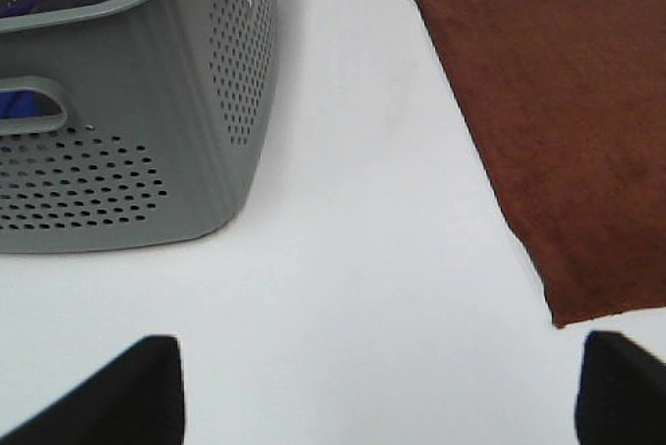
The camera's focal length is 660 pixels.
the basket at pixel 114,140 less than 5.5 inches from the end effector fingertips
no
